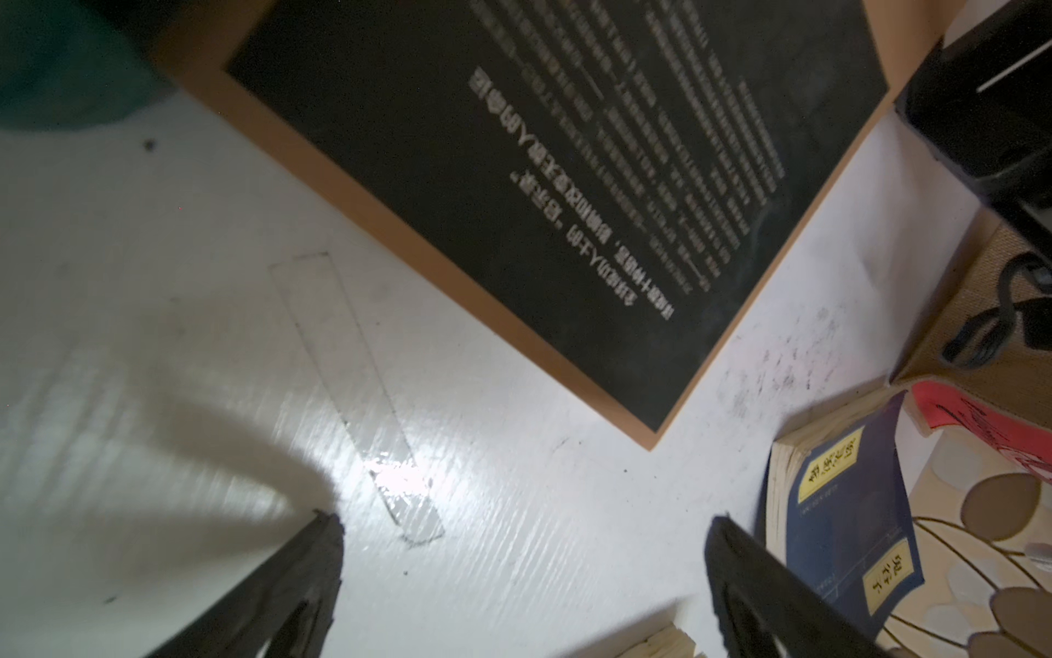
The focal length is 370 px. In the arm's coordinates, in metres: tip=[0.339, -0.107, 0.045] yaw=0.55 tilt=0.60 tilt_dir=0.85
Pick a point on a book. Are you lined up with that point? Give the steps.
Book: pixel (541, 170)
Going straight down, the gripper lands at: (474, 467)
Gap right in the image ≈ 0.013 m
Gap up in the image ≈ 0.084 m
Image right, in the arm's axes = (cos(yaw), sin(yaw)) = (cos(0.55), sin(0.55)) = (0.853, 0.523)
Image up, in the arm's axes = (-sin(yaw), cos(yaw)) = (-0.523, 0.853)
Move = gap right * image right + gap up * image up = 0.013 * (0.853, 0.523) + 0.084 * (-0.523, 0.853) = (-0.033, 0.078) m
Goal = tip + move = (0.339, -0.107) + (-0.033, 0.078) = (0.306, -0.029) m
Distance to move = sqrt((-0.033)^2 + 0.078^2) = 0.085 m
Lined up (within 0.02 m)? 0.085 >= 0.02, so no
